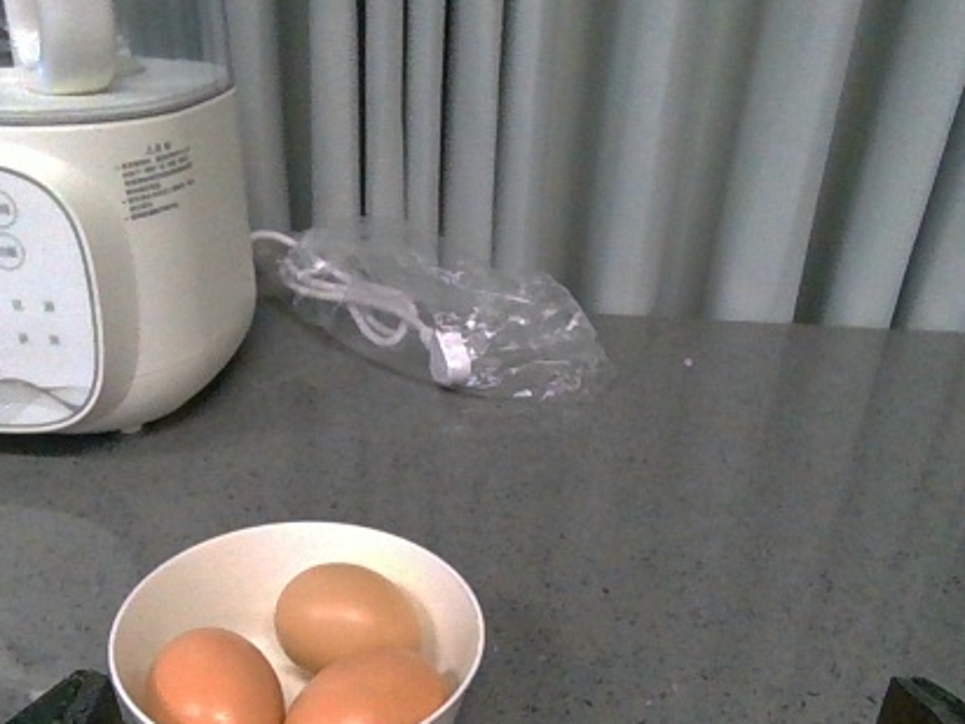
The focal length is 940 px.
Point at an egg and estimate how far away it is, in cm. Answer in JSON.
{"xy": [211, 692], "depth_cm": 28.3}
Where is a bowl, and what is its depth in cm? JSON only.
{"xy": [228, 579], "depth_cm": 34.4}
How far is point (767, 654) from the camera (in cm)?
36.8
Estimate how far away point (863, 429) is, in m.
0.54
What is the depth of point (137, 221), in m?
0.44
